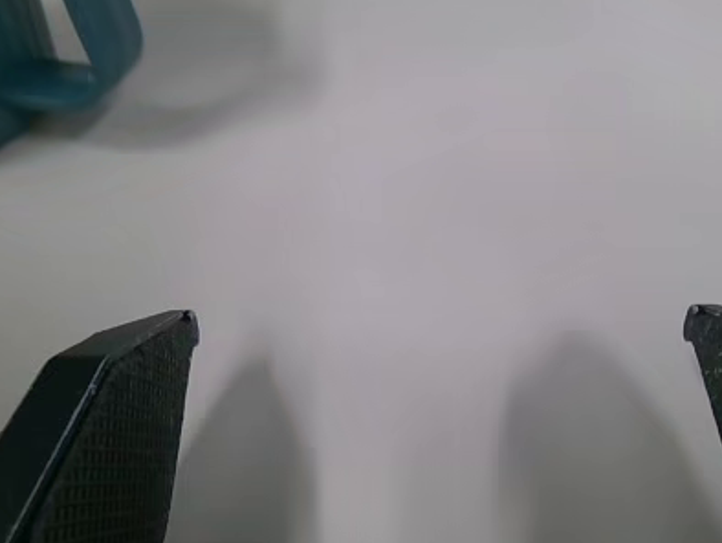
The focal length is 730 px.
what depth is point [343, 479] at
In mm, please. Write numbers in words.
One hundred nine millimetres
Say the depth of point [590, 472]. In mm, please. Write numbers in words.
One hundred nine millimetres
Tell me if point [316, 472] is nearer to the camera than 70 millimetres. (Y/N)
N
